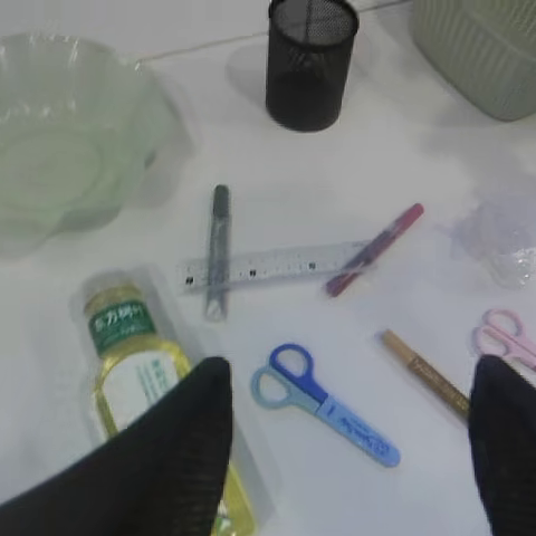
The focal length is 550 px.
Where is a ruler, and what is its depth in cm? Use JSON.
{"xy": [293, 262], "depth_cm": 47.3}
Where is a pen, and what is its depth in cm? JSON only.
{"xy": [380, 245], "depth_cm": 48.8}
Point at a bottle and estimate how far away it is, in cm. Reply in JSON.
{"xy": [144, 365], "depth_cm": 34.9}
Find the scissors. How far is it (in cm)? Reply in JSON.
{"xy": [305, 393], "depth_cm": 41.1}
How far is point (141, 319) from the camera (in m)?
0.38
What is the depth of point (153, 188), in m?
0.50
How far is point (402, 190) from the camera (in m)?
0.54
